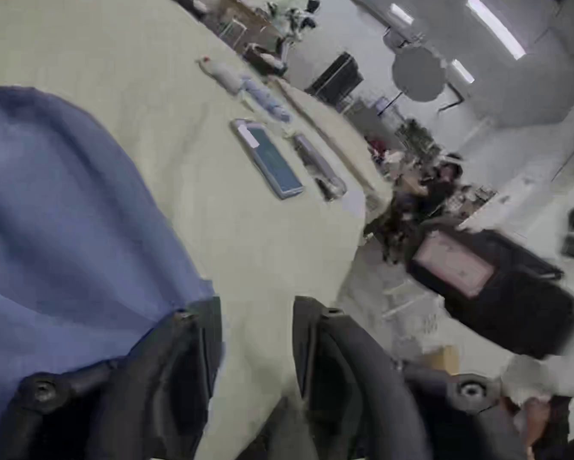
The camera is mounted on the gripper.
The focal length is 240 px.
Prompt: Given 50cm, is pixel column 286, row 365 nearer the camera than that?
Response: Yes.

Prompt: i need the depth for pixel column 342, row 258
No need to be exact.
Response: Approx. 39cm.

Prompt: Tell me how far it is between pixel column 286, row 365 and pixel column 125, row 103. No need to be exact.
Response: Approx. 32cm.

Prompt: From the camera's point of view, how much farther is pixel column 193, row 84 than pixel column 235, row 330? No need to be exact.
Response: Approx. 15cm.

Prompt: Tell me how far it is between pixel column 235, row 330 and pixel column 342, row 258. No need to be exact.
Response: Approx. 24cm.

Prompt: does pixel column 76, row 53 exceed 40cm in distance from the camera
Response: No.

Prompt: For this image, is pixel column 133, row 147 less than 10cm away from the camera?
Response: No.

